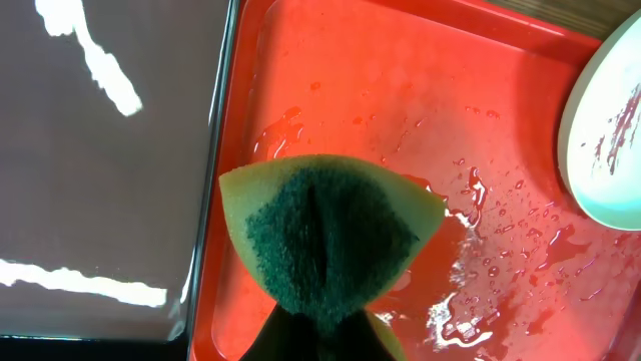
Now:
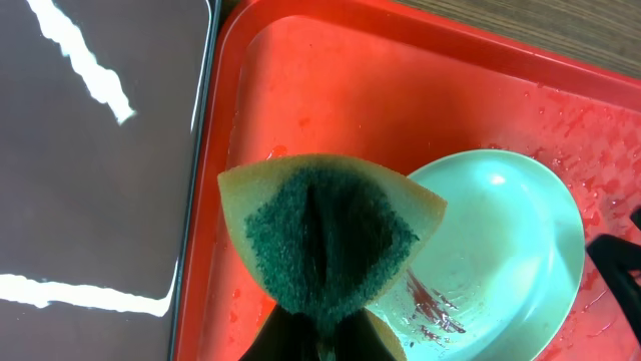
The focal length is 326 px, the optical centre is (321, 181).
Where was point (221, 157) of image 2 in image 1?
[239, 117]
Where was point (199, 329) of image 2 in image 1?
[216, 280]
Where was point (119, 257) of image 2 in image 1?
[145, 209]
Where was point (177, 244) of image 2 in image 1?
[198, 198]
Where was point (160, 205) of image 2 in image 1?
[183, 161]
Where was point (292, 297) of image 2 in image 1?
on the gripper
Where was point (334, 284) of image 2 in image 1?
on the gripper
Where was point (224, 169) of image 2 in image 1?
[242, 129]
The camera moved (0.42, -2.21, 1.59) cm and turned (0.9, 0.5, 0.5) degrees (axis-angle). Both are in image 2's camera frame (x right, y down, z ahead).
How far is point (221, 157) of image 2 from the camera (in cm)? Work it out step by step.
In image 1: (239, 117)
Lens distortion: small
With the camera's turn undone = (239, 117) rotated by (-0.9, -0.5, -0.5) degrees = (236, 123)
Parallax in y = 123 - 157 = -34 px
Pixels from centre = 123 - 181 = -58 px
Depth = (focal length * move down - pixels from centre * move ahead) / parallax = (326 * (-2.21) - (-58) * 1.59) / (-34) = (-720.46 - (-92.22)) / (-34) = -628.24 / (-34) = 18.5 cm
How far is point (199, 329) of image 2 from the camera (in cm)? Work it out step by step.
In image 1: (216, 280)
Lens distortion: small
With the camera's turn undone = (216, 280) rotated by (-0.9, -0.5, -0.5) degrees = (213, 287)
Parallax in y = 287 - 329 = -42 px
Pixels from centre = 287 - 181 = 106 px
Depth = (focal length * move down - pixels from centre * move ahead) / parallax = (326 * (-2.21) - 106 * 1.59) / (-42) = (-720.46 - 168.54) / (-42) = -889 / (-42) = 21.2 cm
